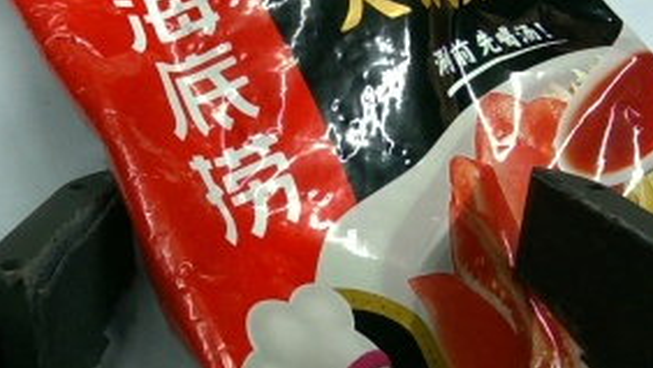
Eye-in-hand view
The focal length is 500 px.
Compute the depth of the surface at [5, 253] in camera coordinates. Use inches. Approximately 2.4 inches.
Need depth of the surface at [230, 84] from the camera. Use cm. Estimated at 8.5 centimeters.
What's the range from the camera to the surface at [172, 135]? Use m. Looks like 0.080 meters.
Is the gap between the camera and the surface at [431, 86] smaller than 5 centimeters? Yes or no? no
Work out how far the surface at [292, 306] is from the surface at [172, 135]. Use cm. Around 3.3 centimeters, point to point.
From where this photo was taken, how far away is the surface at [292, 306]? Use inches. Close to 3.1 inches.
